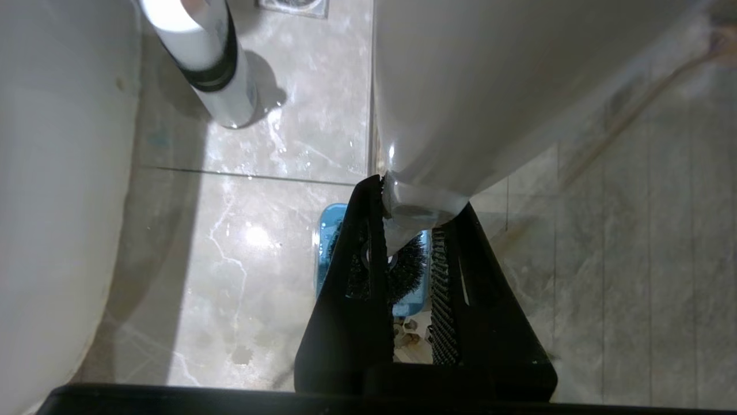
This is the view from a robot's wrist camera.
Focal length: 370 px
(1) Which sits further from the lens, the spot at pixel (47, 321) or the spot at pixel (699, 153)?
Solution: spot at pixel (699, 153)
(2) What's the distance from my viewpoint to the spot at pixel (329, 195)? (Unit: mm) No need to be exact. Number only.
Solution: 517
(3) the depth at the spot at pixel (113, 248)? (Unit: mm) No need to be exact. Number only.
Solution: 457
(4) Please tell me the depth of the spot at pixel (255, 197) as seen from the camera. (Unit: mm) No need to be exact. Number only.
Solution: 502
